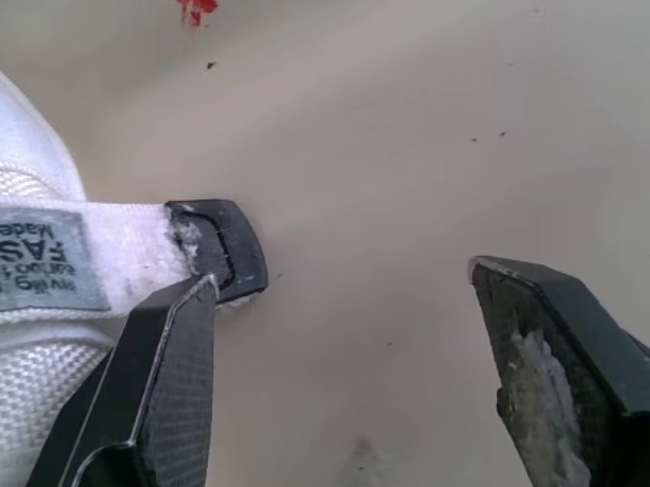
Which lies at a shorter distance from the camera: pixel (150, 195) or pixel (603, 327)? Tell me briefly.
That would be pixel (603, 327).

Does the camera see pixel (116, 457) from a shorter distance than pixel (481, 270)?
yes

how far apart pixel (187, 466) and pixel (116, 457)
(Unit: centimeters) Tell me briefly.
Around 1.8 centimeters, point to point.

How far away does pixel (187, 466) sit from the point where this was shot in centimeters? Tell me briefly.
I'd estimate 7.6 centimeters.

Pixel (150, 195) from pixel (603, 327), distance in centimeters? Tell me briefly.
The distance is about 10.4 centimeters.

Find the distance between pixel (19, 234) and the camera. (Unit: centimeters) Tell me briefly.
The depth is 9.2 centimeters.

